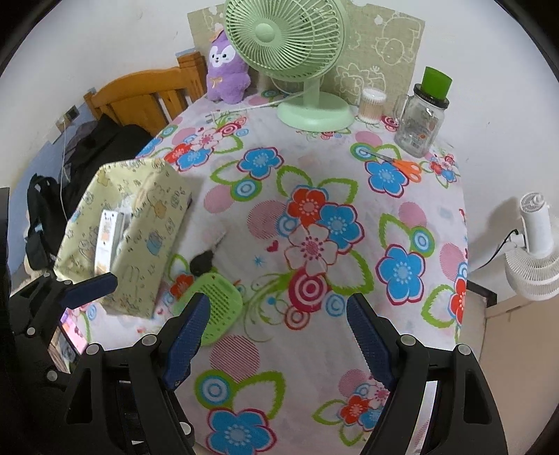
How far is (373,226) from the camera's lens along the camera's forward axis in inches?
11.30

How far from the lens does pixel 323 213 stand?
0.302 metres

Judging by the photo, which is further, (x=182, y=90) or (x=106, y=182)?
(x=182, y=90)

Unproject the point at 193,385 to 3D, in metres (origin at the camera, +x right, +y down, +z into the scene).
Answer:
(-0.105, 0.180, 0.205)

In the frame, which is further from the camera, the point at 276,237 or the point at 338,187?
the point at 338,187

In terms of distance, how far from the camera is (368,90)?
352mm

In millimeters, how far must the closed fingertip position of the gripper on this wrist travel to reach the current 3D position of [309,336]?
130

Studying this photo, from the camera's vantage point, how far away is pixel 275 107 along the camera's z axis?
17.59 inches

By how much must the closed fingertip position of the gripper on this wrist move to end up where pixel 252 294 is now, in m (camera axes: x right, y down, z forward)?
(-0.032, 0.030, 0.127)

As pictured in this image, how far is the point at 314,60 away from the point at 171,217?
1.022ft

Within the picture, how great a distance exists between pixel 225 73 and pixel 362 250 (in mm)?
499

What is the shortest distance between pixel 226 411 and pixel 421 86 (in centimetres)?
57.1

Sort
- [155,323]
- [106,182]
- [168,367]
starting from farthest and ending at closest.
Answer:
[106,182] → [155,323] → [168,367]

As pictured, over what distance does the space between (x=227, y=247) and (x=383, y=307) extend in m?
0.219

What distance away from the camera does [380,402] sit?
181 mm

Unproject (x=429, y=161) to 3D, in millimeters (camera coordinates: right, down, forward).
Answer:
(318, -163, 347)

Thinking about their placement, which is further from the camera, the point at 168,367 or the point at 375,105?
the point at 375,105

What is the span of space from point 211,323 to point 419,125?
1.509 feet

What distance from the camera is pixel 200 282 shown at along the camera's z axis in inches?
10.18

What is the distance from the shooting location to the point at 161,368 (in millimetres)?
61

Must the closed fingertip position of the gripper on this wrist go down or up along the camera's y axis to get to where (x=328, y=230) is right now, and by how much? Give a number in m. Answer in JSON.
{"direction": "up", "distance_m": 0.050}

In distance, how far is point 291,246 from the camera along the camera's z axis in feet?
0.926

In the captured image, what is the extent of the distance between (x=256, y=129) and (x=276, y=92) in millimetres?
193

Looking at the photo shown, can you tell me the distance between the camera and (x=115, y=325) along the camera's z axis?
240mm

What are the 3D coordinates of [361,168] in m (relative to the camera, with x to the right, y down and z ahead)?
(0.145, -0.124, 0.339)

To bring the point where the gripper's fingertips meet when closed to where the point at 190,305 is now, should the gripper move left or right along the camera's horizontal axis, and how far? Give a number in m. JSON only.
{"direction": "left", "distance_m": 0.045}

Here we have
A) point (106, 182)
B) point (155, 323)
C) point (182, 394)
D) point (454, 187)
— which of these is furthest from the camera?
point (454, 187)
